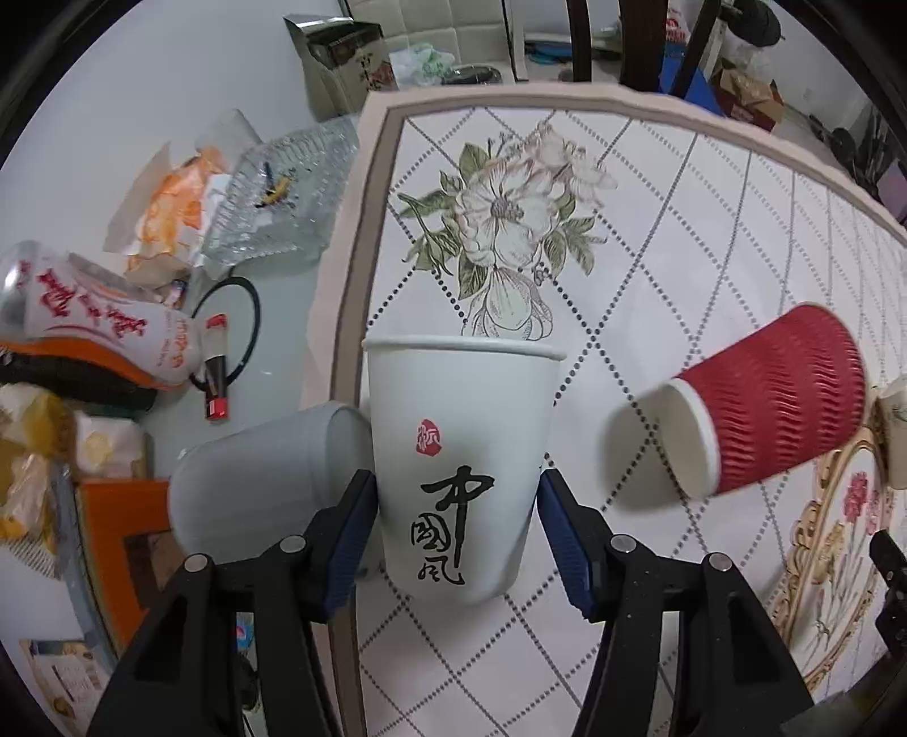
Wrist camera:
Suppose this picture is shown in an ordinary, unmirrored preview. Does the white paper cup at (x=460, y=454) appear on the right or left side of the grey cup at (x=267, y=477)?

right

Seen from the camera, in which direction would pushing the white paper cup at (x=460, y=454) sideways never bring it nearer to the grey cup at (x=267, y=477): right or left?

right

